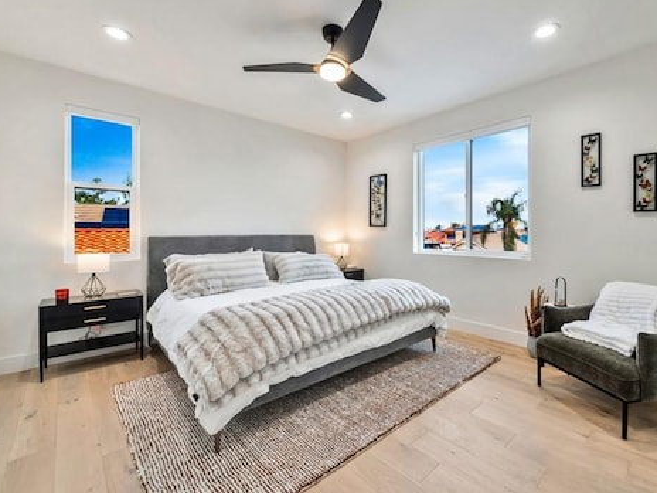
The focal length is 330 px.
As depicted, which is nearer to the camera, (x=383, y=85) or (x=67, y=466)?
(x=67, y=466)

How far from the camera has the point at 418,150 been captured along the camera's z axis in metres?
4.42

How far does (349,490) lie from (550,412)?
4.87 feet

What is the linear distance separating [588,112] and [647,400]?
2.41 metres

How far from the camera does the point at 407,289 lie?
3118 millimetres

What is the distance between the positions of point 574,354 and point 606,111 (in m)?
2.17

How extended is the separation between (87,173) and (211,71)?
163cm

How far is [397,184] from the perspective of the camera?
4.68 meters

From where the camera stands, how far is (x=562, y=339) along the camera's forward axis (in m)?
2.32

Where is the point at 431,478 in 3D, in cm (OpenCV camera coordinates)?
(54, 117, 172)

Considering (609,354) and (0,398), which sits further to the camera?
(0,398)

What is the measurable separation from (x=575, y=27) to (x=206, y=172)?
3.92 metres

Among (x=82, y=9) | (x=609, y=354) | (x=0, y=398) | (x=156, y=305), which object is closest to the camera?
(x=609, y=354)

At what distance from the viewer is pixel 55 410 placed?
2632mm

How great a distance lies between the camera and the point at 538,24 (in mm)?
2190

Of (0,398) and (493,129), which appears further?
(493,129)

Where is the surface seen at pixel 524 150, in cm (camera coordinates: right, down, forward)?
(214, -104, 333)

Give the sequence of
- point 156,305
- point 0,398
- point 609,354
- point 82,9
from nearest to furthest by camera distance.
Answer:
point 609,354
point 82,9
point 0,398
point 156,305

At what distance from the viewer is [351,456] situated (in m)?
1.92

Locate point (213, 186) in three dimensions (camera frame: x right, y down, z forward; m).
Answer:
(-1.37, -0.76, 4.27)

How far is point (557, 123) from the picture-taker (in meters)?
2.98

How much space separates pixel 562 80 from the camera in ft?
9.54

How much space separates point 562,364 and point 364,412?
1.46m
